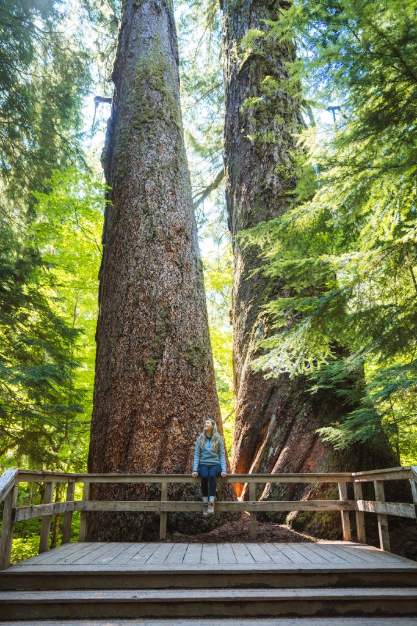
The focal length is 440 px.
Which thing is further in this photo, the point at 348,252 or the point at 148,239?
the point at 148,239

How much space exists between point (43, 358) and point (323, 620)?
23.2 ft

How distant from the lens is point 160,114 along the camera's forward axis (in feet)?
26.6

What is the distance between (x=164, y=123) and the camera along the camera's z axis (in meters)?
8.05

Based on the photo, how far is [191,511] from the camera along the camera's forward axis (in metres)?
5.09

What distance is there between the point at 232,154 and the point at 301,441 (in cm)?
612

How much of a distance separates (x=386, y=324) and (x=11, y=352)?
6758 millimetres

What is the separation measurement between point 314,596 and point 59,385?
19.0ft

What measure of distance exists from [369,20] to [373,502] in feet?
14.1

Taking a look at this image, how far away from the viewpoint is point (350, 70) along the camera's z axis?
3.29 metres

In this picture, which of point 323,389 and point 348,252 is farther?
point 323,389

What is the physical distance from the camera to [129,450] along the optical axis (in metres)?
5.59

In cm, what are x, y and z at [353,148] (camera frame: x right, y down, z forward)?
(118, -133, 361)

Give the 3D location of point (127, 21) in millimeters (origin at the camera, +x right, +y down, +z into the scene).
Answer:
(-1771, -6346, 9695)

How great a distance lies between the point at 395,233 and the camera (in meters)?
4.18

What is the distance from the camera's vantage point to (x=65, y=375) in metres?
7.67

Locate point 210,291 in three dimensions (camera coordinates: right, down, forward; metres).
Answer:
(0.08, -0.71, 14.63)

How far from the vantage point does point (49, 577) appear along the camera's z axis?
3645 millimetres

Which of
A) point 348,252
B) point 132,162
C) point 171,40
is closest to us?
point 348,252

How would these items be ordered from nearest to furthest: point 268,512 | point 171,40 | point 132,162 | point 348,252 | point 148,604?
1. point 148,604
2. point 348,252
3. point 268,512
4. point 132,162
5. point 171,40

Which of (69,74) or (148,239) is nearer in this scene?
(148,239)

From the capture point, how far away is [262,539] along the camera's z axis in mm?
5156

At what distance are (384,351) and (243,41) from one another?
5.74m
